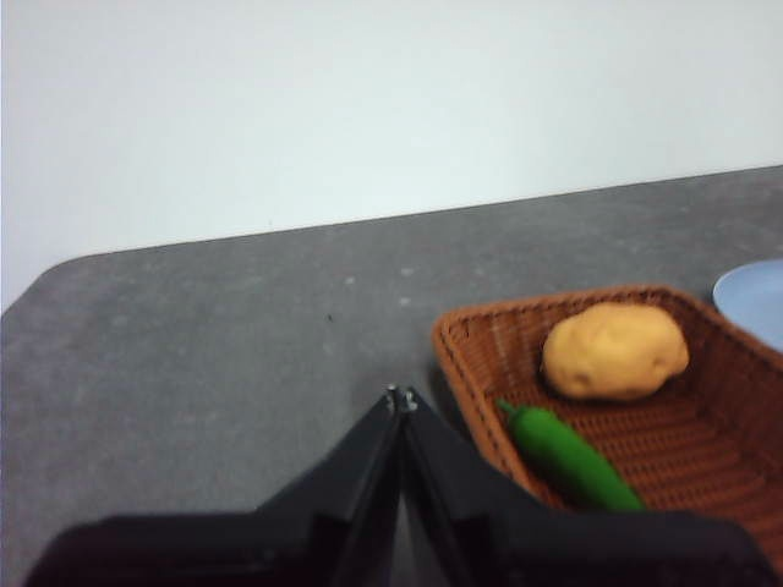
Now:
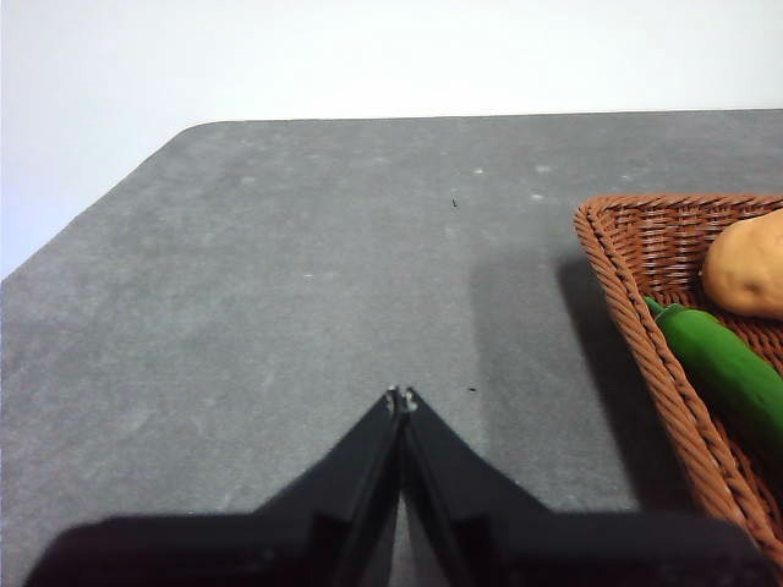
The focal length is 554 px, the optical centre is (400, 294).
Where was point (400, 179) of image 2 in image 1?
[276, 298]
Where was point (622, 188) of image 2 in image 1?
[476, 283]
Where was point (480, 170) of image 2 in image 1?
[351, 280]
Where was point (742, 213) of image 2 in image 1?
[566, 310]
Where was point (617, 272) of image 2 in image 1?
[467, 387]
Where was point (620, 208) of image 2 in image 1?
[468, 320]
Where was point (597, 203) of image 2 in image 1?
[447, 320]
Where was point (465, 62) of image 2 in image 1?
[325, 178]
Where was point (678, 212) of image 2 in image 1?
[516, 316]
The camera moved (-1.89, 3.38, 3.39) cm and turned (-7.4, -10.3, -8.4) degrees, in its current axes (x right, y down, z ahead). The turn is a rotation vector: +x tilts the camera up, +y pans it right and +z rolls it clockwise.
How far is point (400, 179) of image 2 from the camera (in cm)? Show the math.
Same point in image 1: (276, 298)
Lens distortion: small
Corrected for the turn = (276, 298) rotated by (7.4, 10.3, 8.4) degrees = (383, 216)
Parallax in y = 216 - 179 = 37 px
Pixels from centre = 216 - 294 = -78 px
Depth = (focal length × move down - pixels from centre × move ahead) / parallax = (554 × 3.38 - (-78) × 3.39) / 37 = (1872.52 - (-264.42)) / 37 = 2136.94 / 37 = 57.8 cm
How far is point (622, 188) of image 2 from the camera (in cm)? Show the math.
Same point in image 1: (476, 283)
Lens distortion: small
Corrected for the turn = (476, 283) rotated by (7.4, 10.3, 8.4) degrees = (589, 228)
Parallax in y = 228 - 188 = 40 px
Pixels from centre = 228 - 294 = -66 px
Depth = (focal length × move down - pixels from centre × move ahead) / parallax = (554 × 3.38 - (-66) × 3.39) / 40 = (1872.52 - (-223.74)) / 40 = 2096.26 / 40 = 52.4 cm
